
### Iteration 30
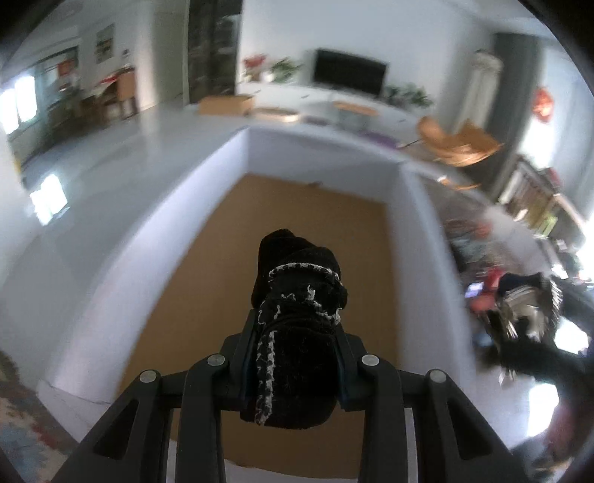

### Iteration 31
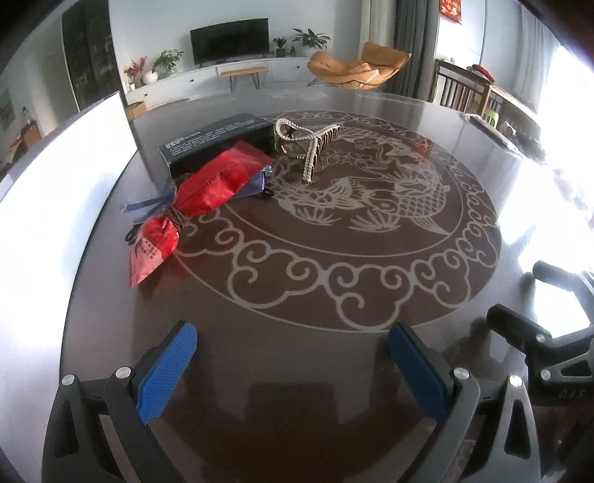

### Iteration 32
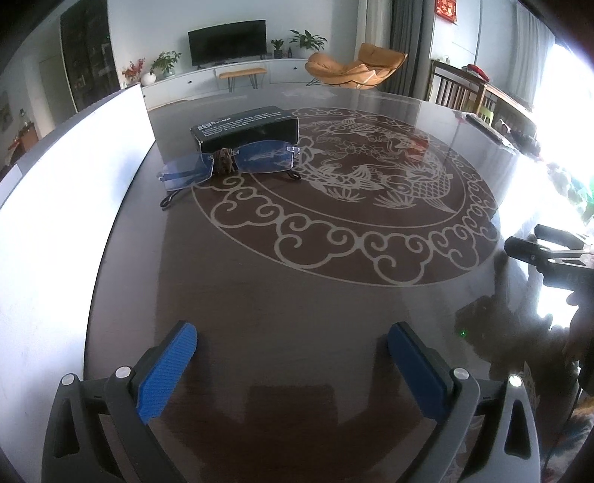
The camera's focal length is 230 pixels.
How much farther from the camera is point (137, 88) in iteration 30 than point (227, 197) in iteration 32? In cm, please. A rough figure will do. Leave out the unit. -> 216
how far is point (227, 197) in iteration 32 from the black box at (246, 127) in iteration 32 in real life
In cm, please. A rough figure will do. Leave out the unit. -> 7
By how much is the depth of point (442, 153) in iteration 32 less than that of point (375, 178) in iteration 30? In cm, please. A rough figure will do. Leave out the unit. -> 15
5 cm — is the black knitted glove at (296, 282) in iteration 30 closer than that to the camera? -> No.
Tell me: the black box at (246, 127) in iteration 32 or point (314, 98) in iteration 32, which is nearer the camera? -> black box at (246, 127) in iteration 32
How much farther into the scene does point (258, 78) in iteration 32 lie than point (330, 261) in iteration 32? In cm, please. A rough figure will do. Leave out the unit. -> 189
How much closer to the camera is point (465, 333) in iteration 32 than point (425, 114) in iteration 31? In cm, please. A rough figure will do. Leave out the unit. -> 28
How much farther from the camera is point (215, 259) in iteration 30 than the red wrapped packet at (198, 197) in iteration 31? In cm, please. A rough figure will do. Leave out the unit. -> 16
